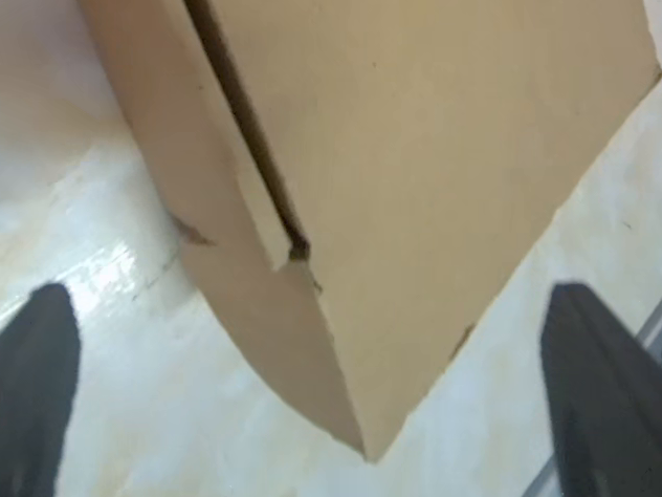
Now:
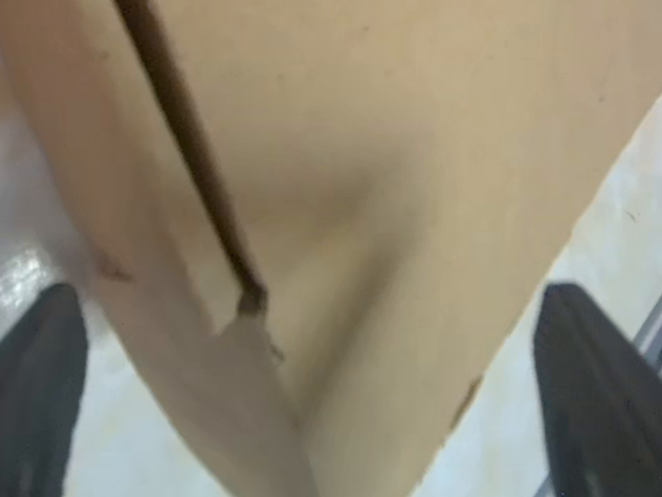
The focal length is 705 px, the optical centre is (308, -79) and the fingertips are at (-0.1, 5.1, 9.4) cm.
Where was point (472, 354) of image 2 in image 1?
[466, 305]
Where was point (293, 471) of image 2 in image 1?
[330, 375]
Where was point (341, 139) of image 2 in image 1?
[360, 142]
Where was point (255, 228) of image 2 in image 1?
[300, 198]
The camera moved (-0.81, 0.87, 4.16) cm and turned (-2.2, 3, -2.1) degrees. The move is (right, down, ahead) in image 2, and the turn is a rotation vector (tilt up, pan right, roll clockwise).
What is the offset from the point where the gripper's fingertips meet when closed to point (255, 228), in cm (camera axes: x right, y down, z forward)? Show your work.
In image 1: (300, 198)
Lens distortion: small, but non-square pixels can throw off triangulation
Depth by eye ≈ 9.3 cm
Right of the camera ≈ -0.7 cm
Down from the camera ≈ 3.8 cm
Offset = (right, down, depth) - fingertips = (-0.7, 3.8, 9.3) - (-0.1, 5.1, 9.4) = (-0.6, -1.3, -0.1) cm
Between the fingers? maybe
